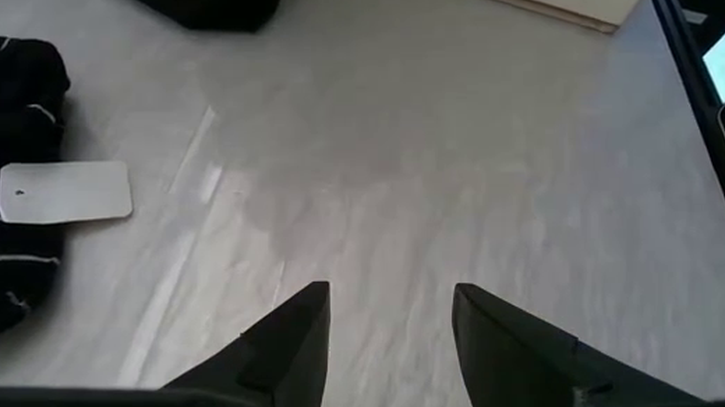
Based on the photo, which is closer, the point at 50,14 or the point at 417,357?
the point at 417,357

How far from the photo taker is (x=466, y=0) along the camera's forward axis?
38.3 cm

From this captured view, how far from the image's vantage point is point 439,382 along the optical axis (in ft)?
0.625

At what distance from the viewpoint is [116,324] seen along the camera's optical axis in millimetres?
177

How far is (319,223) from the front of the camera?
22.6cm

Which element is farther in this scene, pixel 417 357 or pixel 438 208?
pixel 438 208

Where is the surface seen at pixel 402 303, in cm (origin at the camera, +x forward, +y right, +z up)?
(20.9, 1.8, -4.6)

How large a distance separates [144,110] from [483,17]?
0.881 feet

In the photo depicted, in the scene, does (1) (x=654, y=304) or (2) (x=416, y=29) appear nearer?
(1) (x=654, y=304)

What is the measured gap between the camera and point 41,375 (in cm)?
16.0

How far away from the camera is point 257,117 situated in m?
0.261

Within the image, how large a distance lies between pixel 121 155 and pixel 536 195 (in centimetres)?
22.9

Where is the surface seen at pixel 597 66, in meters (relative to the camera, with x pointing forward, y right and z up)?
(0.359, 0.179, 0.105)

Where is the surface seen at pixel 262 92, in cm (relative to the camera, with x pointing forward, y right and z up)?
(27.4, -6.1, 6.7)

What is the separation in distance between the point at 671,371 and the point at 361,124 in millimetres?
203

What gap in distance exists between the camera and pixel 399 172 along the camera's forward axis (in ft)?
0.845

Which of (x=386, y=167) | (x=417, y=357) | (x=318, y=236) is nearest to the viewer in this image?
(x=417, y=357)

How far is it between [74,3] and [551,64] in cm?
33.7

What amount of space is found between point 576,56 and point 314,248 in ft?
0.897

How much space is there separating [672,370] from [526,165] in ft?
0.426

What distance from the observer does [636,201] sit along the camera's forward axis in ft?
0.919

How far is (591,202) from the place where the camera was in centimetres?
27.2

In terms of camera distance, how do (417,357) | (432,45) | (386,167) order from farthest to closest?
1. (432,45)
2. (386,167)
3. (417,357)
